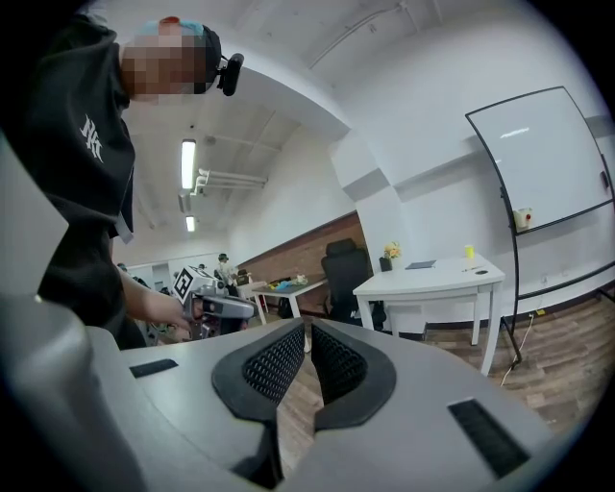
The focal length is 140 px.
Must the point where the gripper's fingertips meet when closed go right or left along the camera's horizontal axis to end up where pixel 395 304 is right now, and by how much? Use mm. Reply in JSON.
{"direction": "right", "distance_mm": 526}

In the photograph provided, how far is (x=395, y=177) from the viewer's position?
111.2 centimetres

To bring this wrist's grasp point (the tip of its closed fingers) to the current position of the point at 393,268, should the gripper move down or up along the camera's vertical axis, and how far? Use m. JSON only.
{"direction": "down", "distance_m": 0.133}

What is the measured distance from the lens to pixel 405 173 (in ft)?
3.436

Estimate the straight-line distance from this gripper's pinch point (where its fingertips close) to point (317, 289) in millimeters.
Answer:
2270

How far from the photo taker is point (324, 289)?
2174mm

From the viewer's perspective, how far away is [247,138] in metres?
2.026

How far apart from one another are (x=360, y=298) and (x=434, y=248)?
0.885 metres

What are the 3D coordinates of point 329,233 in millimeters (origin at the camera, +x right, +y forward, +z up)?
(281, 1973, 181)

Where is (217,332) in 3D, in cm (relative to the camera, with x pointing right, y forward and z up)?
(-18.6, 24.3, -17.6)

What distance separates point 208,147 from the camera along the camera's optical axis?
1.891 metres

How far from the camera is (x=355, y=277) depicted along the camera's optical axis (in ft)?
4.902

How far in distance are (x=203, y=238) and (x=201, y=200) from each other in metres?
2.024

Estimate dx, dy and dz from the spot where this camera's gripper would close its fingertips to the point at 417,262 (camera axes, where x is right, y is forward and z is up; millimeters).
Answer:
(902, 922, -76)

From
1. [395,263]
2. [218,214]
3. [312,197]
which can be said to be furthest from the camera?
[218,214]

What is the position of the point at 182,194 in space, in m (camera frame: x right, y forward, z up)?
(-2.427, 2.173, 1.010)

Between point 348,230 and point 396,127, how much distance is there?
4.014 ft

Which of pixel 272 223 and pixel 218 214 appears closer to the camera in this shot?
pixel 272 223

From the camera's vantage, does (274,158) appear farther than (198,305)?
Yes

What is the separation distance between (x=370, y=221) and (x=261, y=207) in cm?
238.3

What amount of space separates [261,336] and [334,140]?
5.538 ft

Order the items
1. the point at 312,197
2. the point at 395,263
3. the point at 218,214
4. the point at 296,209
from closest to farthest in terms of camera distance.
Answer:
the point at 395,263 < the point at 312,197 < the point at 296,209 < the point at 218,214

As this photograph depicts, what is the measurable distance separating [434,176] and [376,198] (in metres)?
0.587

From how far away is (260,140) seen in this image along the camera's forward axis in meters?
2.013

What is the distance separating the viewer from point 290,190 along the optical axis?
223.0 centimetres

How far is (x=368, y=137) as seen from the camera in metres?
1.211
